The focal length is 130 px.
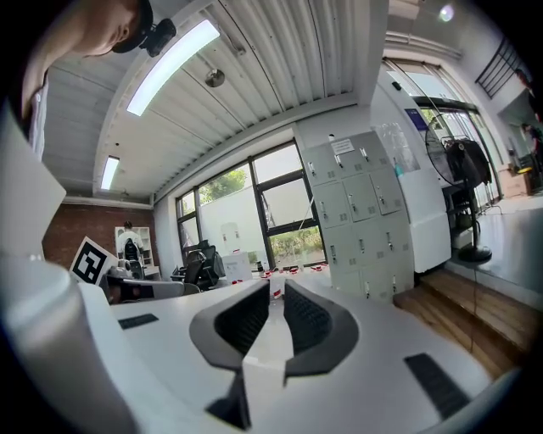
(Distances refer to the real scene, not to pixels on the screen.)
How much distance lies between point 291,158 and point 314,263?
1.812 meters

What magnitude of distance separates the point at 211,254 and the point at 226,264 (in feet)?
1.595

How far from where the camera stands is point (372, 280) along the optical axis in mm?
1016

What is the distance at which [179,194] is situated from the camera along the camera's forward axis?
10.038 ft

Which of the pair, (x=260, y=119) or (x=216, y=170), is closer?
(x=260, y=119)

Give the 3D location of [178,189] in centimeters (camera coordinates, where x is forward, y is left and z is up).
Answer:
(279.5, 245.8, 74.2)

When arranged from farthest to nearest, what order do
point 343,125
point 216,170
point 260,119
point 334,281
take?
1. point 216,170
2. point 260,119
3. point 343,125
4. point 334,281

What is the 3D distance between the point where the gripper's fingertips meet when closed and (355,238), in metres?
1.281

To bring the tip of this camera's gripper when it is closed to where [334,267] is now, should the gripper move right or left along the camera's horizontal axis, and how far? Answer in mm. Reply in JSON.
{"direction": "right", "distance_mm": 605}

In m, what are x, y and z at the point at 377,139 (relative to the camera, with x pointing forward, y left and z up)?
(1.027, -1.104, 0.852)

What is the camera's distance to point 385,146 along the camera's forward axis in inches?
39.89

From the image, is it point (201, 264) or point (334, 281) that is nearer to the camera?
point (334, 281)

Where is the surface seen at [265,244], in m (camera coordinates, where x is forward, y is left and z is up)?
(2.156, 0.160, -0.449)

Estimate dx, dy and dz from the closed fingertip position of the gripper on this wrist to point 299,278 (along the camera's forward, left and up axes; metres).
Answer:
(1.394, -0.325, -0.701)

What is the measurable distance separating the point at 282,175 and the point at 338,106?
1.473 metres

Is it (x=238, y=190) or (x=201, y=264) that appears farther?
(x=238, y=190)

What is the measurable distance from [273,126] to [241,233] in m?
2.006

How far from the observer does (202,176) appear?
102.37 inches

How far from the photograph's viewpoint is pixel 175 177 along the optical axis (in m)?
2.671

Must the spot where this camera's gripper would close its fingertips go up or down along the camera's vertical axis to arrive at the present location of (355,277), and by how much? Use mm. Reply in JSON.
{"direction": "down", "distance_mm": 536}

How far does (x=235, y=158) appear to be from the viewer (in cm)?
231.9

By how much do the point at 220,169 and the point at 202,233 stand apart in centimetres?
154.9

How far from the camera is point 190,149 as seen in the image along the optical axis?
6.748ft

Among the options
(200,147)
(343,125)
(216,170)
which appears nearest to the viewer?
(343,125)

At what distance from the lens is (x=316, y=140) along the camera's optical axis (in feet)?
5.573

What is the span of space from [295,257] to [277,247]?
1.149 ft

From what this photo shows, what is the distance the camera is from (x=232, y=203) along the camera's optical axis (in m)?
2.543
